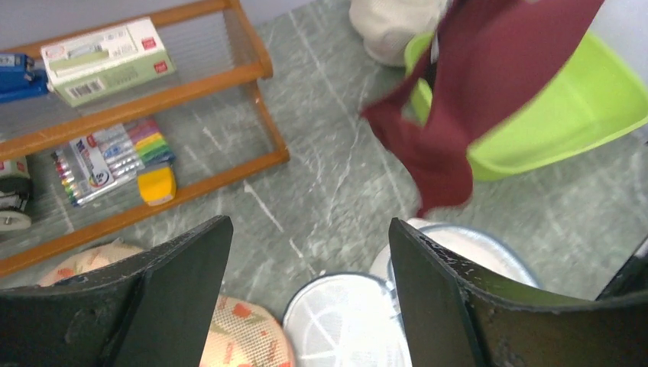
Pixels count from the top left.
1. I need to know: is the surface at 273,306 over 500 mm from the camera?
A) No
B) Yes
A)
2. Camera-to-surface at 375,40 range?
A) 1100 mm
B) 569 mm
B)
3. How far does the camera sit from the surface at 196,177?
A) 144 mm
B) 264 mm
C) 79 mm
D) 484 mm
D)
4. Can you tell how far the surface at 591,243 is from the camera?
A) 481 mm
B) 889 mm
A)
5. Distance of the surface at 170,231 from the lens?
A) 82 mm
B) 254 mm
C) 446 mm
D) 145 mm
C)
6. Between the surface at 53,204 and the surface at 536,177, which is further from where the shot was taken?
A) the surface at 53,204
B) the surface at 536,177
B)
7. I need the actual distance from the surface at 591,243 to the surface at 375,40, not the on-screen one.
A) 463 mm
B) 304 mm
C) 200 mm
A)
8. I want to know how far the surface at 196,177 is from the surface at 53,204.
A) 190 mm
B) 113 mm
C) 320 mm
A)
